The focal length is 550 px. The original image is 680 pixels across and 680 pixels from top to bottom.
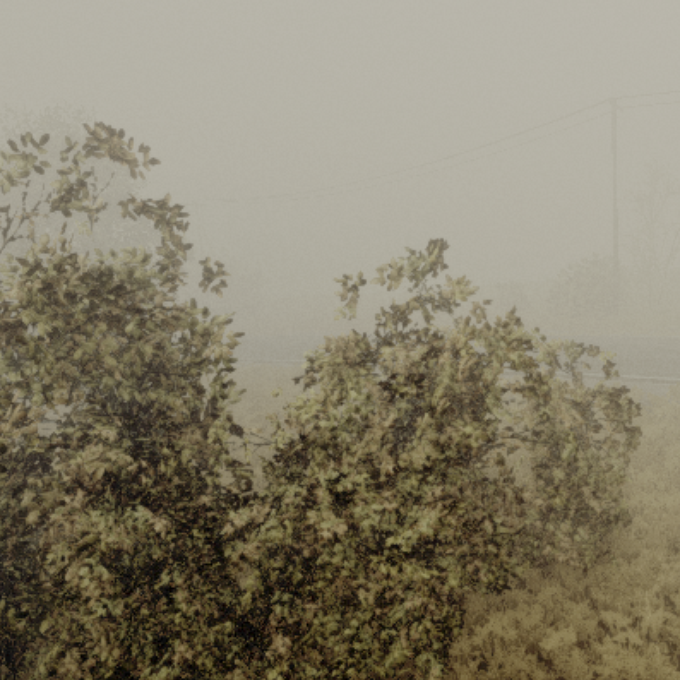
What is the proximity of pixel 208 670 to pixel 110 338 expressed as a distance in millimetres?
4013

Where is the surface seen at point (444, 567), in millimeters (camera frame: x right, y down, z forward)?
(1359, 2944, 6752)

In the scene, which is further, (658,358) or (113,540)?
(658,358)

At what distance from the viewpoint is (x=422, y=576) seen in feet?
15.4

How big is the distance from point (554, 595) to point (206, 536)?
6082 mm

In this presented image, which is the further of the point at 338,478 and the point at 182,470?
the point at 182,470

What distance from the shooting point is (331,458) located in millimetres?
6726

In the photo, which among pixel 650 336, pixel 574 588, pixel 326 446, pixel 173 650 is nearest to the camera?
pixel 326 446

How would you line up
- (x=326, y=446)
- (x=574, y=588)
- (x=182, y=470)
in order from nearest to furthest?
(x=326, y=446)
(x=182, y=470)
(x=574, y=588)

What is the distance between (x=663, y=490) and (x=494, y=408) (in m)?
7.46

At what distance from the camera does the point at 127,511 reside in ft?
20.1

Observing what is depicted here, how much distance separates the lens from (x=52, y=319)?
637 centimetres

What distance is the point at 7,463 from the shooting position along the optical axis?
26.2 ft

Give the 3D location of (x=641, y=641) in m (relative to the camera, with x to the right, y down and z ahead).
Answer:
(4.27, 4.28, 7.07)

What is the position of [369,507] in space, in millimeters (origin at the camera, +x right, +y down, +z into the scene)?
(312, 1700, 5394)

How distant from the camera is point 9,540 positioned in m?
7.52

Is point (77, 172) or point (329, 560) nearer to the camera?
point (329, 560)

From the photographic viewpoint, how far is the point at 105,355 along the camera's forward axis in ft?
24.2

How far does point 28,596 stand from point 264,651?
11.4 feet

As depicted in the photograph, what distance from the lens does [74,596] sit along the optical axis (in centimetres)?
615

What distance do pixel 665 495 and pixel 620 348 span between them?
13984 millimetres
